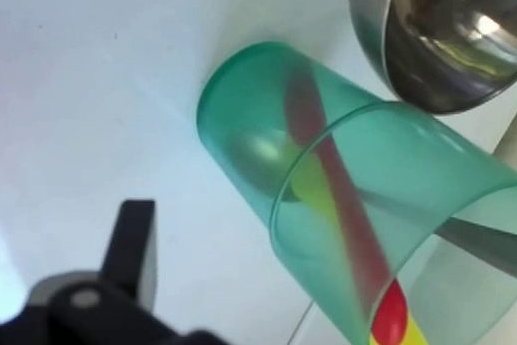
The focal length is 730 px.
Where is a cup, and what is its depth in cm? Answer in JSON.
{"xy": [355, 176], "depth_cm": 25.9}
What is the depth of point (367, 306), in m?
0.237
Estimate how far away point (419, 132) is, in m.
0.268
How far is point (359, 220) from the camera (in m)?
0.249
